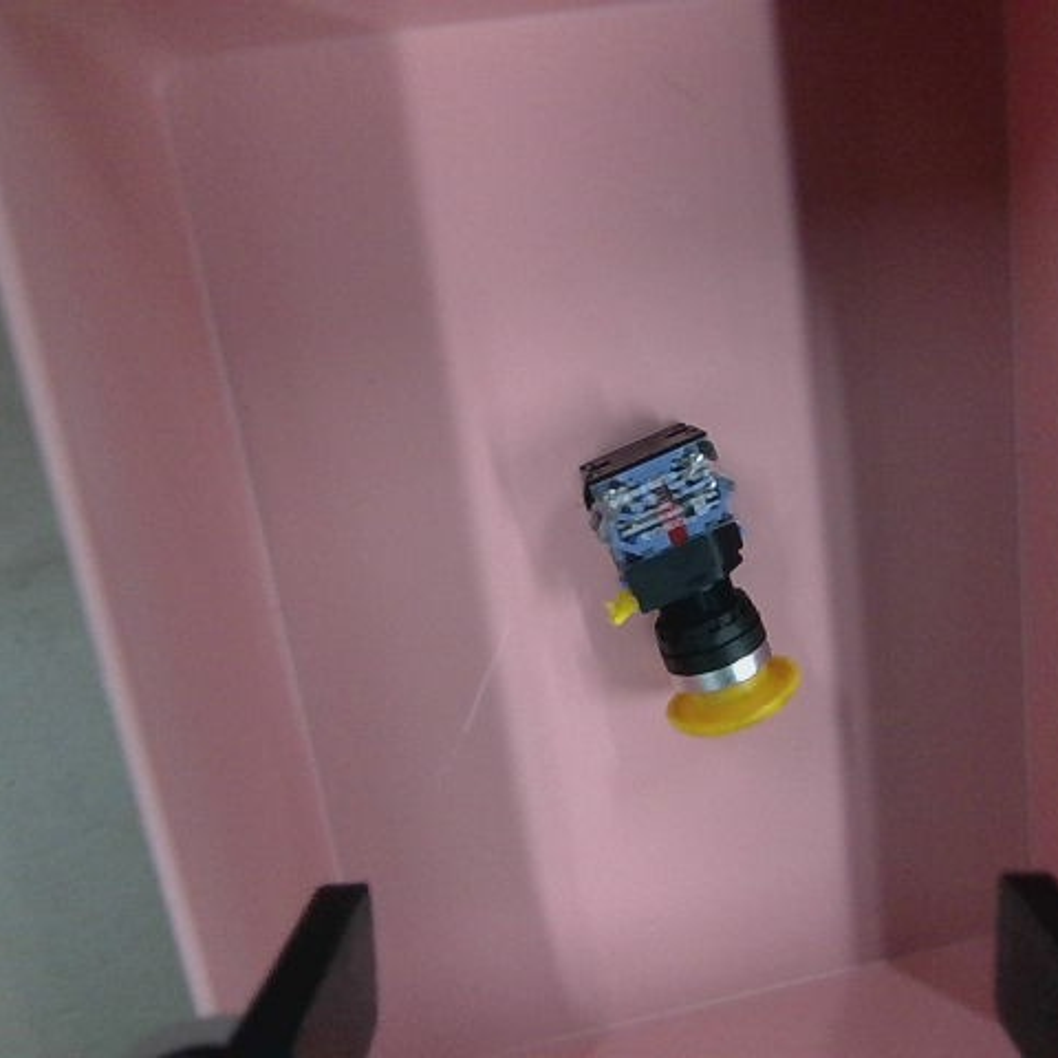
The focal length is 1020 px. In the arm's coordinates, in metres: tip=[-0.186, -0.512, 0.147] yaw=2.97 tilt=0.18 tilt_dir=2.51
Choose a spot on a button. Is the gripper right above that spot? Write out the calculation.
Button: at (684, 583)
Spot straight below the gripper: (568, 648)
Offset right in the picture ≈ 0.027 m
Offset up in the picture ≈ 0.025 m
Picture right, in the arm's axes = (cos(yaw), sin(yaw)) = (cos(2.97), sin(2.97)) = (-0.985, 0.171)
Picture up, in the arm's axes = (-sin(yaw), cos(yaw)) = (-0.171, -0.985)
Move = offset right · picture right + offset up · picture up = 0.027 · (-0.985, 0.171) + 0.025 · (-0.171, -0.985) = (-0.031, -0.020) m
Goal = tip + move = (-0.186, -0.512) + (-0.031, -0.020) = (-0.217, -0.532) m
Distance to move = √((-0.031)² + (-0.020)²) = 0.037 m
Lined up (within 0.02 m)? 0.037 ≥ 0.02, so no
